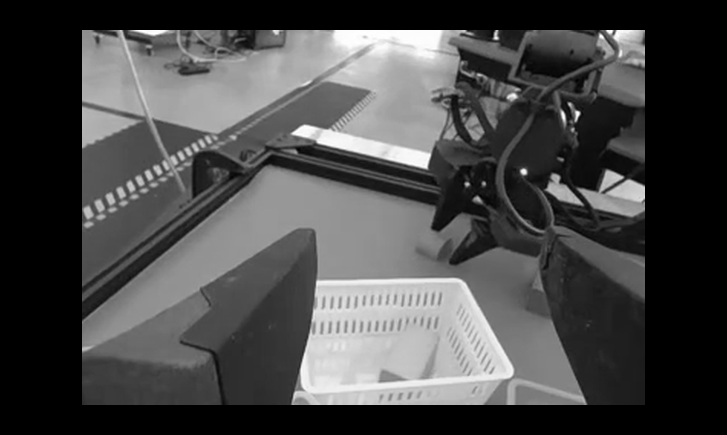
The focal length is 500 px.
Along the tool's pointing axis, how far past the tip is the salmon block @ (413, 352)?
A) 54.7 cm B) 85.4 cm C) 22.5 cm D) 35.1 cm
C)
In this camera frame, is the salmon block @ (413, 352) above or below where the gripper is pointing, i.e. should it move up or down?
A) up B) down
B)
